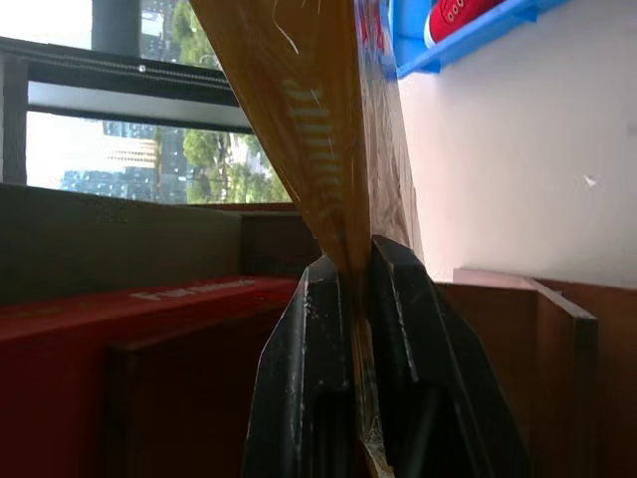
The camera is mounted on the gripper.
Operator: Estimate the real-world distance between the spot at pixel (430,336) and the spot at pixel (574,181). Roughly is fine.
Robot: Straight line: 14 inches.
Operator: Which of these is closer to the viewer: the spot at pixel (463,25) or the spot at pixel (285,153)?
Robot: Closer: the spot at pixel (285,153)
Operator: Where along the depth axis is the spot at pixel (322,262), counting from the camera? Roughly is fine.
Robot: Its depth is about 3 inches.
Operator: What is the distance between the camera and the spot at pixel (340,287)? Roughly is fine.
Robot: Looks like 3 inches.
